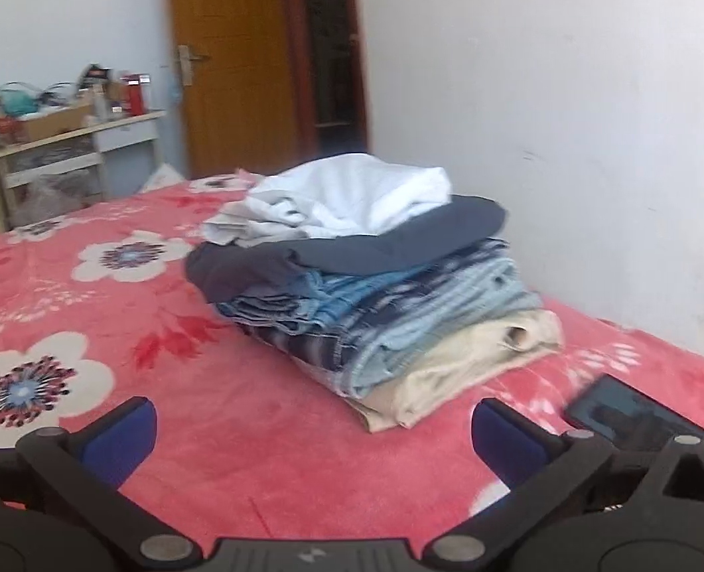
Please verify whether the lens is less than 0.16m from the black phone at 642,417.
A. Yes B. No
B
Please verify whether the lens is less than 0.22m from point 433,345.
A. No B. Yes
A
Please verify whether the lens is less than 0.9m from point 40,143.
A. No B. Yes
A
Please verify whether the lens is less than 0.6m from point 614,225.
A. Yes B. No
B
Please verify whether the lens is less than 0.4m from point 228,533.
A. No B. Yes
B
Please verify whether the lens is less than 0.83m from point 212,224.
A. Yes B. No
A
